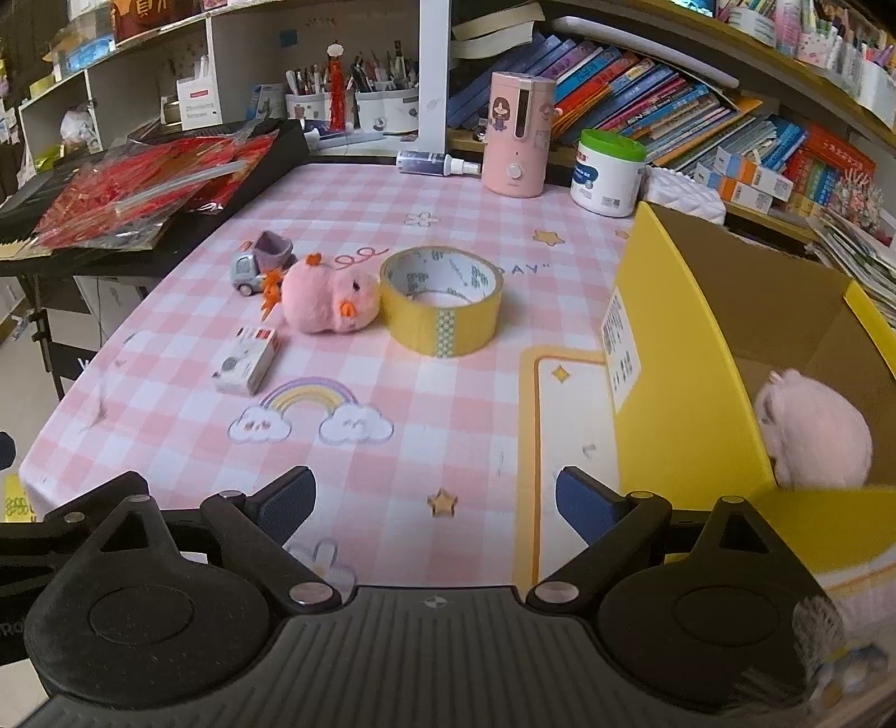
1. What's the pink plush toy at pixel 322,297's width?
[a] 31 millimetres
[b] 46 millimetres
b
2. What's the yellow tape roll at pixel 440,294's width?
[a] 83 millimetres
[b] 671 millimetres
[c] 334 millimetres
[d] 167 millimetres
a
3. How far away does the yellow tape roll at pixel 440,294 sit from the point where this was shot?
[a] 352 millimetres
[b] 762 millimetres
a
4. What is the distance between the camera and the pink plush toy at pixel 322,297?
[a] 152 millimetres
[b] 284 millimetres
b
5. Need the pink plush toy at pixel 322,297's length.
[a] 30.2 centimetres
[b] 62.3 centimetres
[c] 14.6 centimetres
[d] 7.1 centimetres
d
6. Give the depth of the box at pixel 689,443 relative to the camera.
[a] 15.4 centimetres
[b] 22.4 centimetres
a
